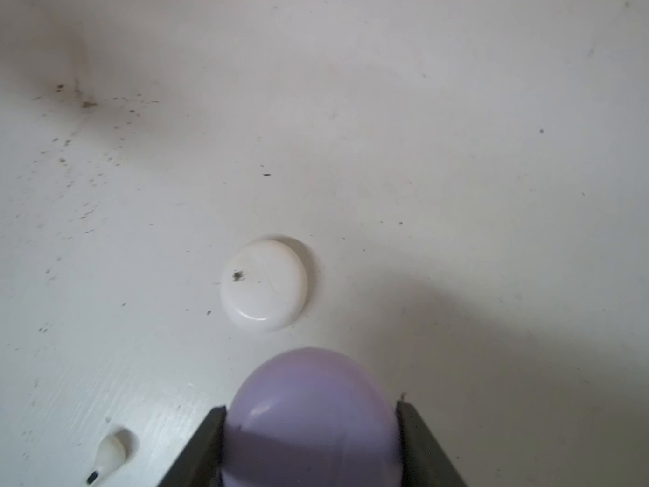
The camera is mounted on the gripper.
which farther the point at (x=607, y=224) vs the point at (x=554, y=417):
point at (x=607, y=224)
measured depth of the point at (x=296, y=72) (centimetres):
24
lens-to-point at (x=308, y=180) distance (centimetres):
21
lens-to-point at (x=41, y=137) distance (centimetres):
22
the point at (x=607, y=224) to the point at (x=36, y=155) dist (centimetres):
39
